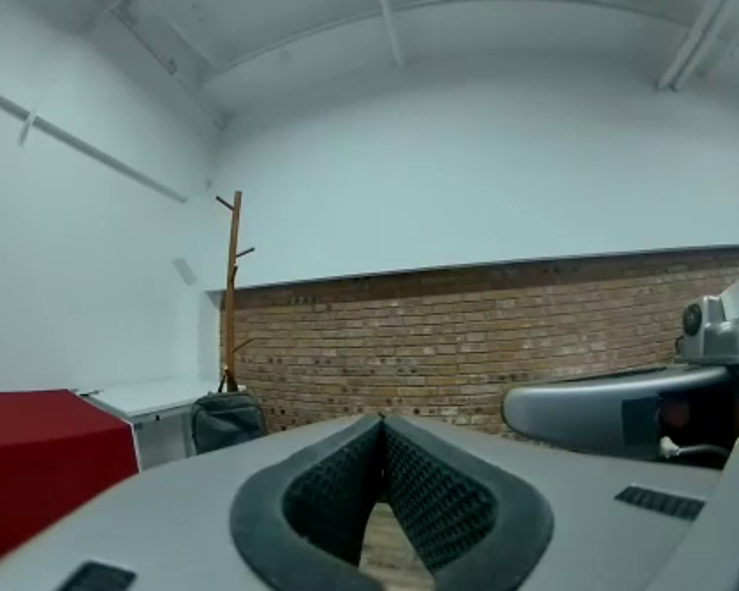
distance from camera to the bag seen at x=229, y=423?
33.2in
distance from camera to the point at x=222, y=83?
68.0in
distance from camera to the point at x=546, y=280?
53.2in
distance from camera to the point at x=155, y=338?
60.8in
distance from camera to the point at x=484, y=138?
55.0in
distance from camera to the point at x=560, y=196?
49.0in
